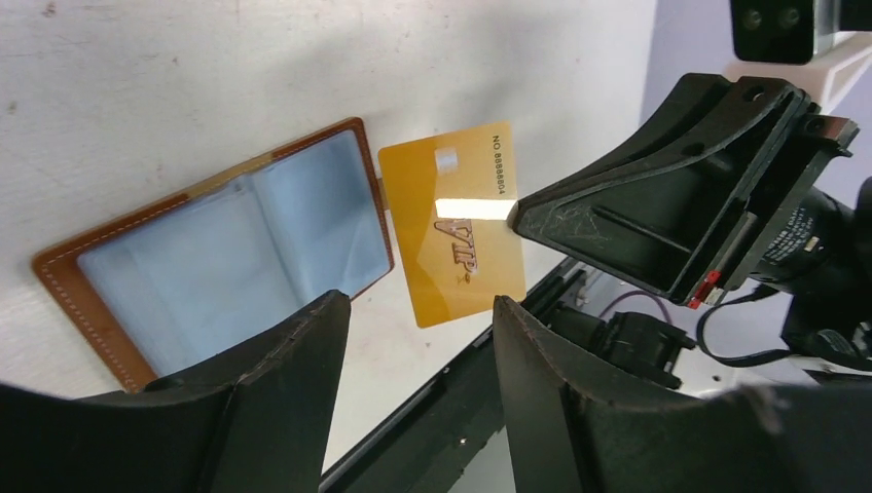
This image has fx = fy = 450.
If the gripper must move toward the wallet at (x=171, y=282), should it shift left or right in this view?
left
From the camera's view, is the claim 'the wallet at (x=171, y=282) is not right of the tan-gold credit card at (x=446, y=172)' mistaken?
no
